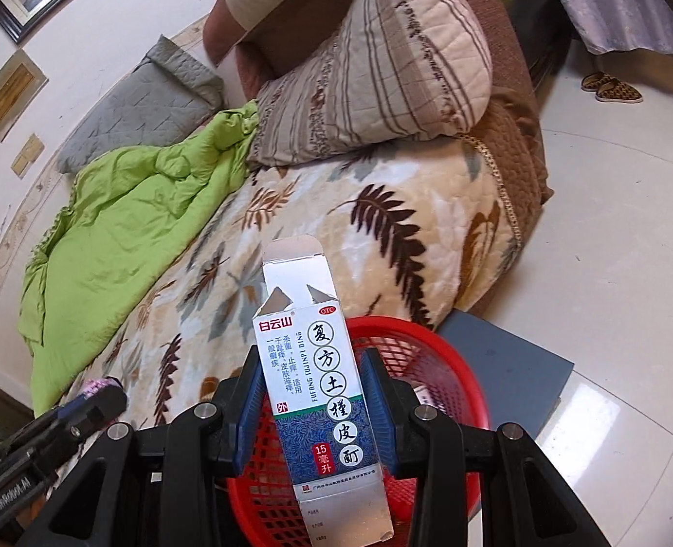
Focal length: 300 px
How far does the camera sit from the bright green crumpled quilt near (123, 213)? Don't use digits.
seven hundred nineteen millimetres
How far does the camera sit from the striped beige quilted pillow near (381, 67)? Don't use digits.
three hundred three millimetres
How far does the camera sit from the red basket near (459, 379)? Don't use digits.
one hundred sixty-eight millimetres
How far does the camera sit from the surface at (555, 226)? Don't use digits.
six hundred eighteen millimetres
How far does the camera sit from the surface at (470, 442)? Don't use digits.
seventy-three millimetres
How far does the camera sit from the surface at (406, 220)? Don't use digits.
three hundred eight millimetres
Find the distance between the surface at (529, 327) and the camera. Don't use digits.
five hundred twenty-eight millimetres
